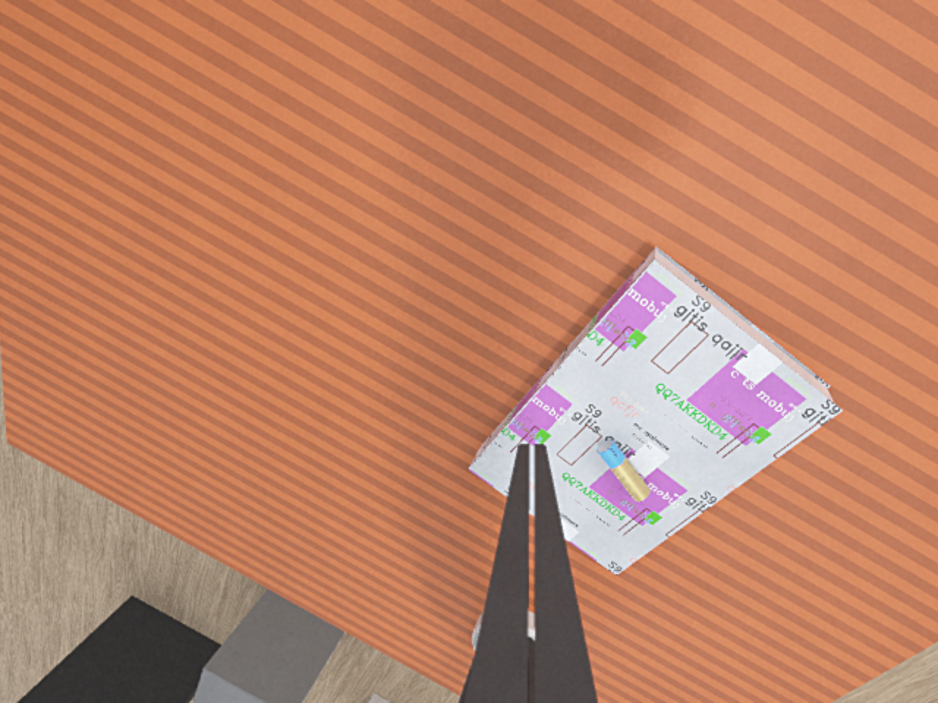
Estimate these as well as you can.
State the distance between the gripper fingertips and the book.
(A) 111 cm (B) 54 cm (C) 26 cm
(C)
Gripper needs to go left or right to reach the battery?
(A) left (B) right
(B)
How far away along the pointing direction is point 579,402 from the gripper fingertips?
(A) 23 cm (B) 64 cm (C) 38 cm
(A)
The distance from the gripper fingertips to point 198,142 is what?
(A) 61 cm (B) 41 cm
(B)
